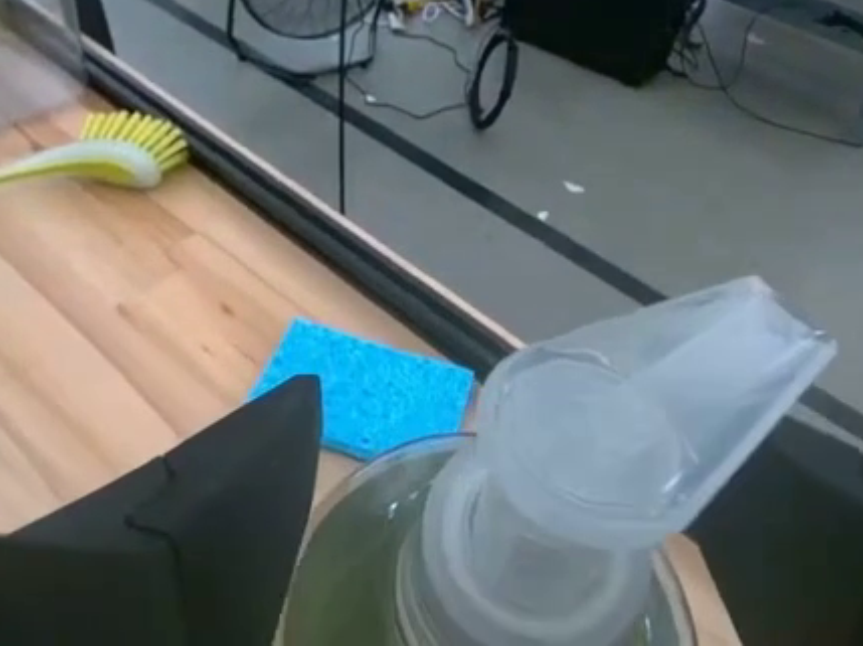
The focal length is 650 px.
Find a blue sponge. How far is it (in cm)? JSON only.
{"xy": [393, 391], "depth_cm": 33.1}
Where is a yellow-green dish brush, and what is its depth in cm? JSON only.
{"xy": [129, 149], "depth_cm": 42.0}
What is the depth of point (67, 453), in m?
0.306
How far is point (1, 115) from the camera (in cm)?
45.7
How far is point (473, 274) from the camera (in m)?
1.597
